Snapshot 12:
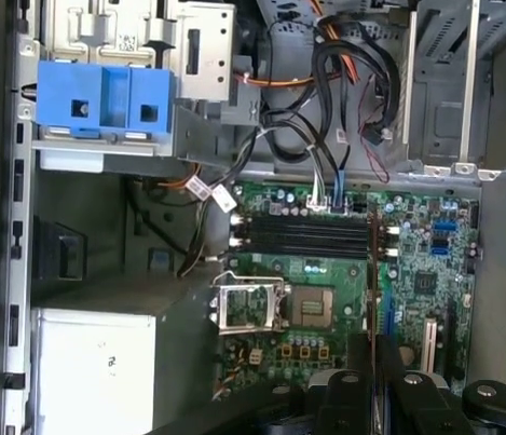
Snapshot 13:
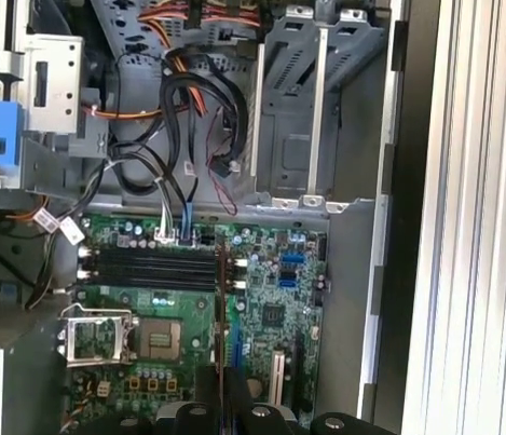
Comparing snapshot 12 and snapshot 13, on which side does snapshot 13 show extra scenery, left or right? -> Right
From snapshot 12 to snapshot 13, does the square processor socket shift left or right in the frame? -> Left
